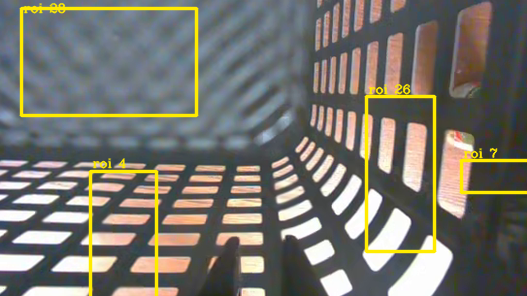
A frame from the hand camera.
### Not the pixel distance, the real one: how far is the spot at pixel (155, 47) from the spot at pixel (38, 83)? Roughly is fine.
About 116 mm

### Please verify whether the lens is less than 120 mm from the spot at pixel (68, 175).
Nope

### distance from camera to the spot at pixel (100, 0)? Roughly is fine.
About 276 mm

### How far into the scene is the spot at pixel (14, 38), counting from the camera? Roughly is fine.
About 283 mm

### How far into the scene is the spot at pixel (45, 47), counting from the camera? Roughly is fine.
About 284 mm

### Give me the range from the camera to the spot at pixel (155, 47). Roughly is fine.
About 284 mm

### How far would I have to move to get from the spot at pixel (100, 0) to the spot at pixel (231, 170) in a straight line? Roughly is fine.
About 192 mm

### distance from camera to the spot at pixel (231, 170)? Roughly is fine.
About 279 mm

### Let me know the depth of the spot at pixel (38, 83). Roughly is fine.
About 290 mm

